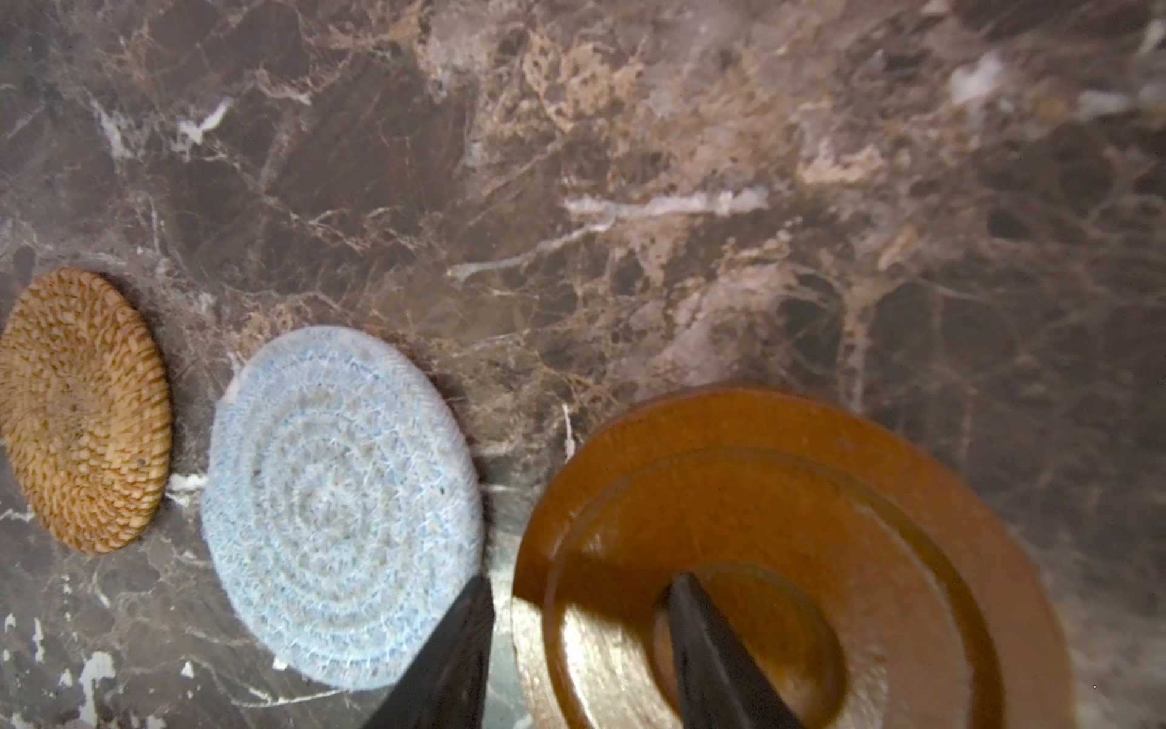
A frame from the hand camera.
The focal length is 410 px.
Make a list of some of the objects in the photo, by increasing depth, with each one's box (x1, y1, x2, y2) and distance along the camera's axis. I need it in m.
1. brown wooden plate: [512, 386, 1073, 729]; 0.077 m
2. light blue woven coaster: [202, 327, 483, 689]; 0.124 m

